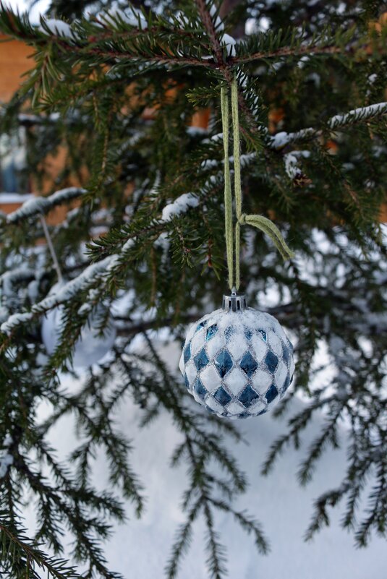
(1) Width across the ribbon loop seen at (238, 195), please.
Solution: 1.0 cm
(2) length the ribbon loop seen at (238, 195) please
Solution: 12.1 cm
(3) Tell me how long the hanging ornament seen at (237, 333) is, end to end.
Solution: 20.7 cm
